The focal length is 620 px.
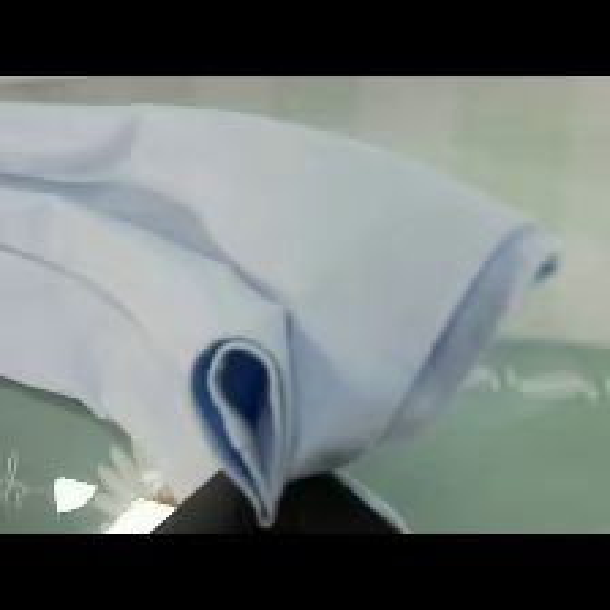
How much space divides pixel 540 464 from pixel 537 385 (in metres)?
0.033

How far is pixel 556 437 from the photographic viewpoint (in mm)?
250

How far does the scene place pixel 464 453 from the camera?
271mm

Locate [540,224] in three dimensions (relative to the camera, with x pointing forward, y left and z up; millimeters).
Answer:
(235, -104, 43)

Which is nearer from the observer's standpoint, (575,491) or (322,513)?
(322,513)

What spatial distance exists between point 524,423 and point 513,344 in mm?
33

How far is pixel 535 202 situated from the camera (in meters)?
0.234

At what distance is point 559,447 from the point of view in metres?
0.251

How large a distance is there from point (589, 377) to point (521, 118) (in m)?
0.101

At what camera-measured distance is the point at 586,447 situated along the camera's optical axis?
0.246 meters

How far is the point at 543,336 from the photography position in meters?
0.245

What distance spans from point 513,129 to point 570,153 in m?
0.022

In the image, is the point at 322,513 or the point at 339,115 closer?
the point at 322,513

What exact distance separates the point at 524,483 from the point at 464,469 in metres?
0.024

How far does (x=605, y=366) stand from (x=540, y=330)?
0.026m

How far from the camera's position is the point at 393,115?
252 mm

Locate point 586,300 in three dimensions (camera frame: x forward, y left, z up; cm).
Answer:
(23.4, -12.0, 1.4)

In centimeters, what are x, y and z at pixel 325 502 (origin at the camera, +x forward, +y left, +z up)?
(14.7, -1.4, -3.9)

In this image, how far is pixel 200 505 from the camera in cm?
14.4

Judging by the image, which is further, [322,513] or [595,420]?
[595,420]

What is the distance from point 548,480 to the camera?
10.03 inches
